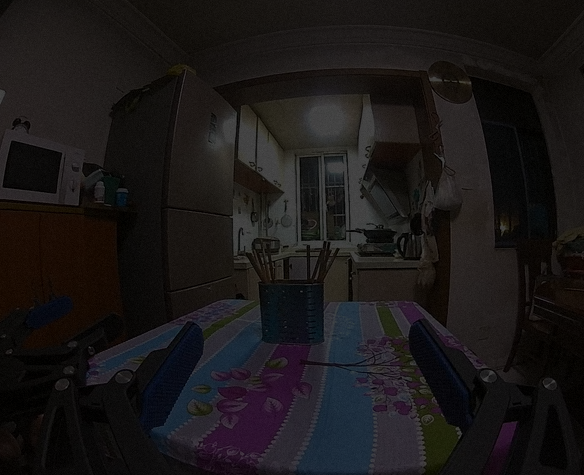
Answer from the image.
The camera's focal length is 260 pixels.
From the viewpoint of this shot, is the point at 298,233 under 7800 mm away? yes
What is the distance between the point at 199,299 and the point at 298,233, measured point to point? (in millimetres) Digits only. 2767
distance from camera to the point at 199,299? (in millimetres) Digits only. 1143
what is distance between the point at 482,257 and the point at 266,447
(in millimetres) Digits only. 1641
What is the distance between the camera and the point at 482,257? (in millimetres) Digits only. 1294
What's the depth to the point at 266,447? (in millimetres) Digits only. 215
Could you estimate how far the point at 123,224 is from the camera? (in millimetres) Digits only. 1067
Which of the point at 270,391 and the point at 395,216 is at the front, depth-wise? point at 270,391
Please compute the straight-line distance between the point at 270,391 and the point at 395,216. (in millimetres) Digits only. 2433
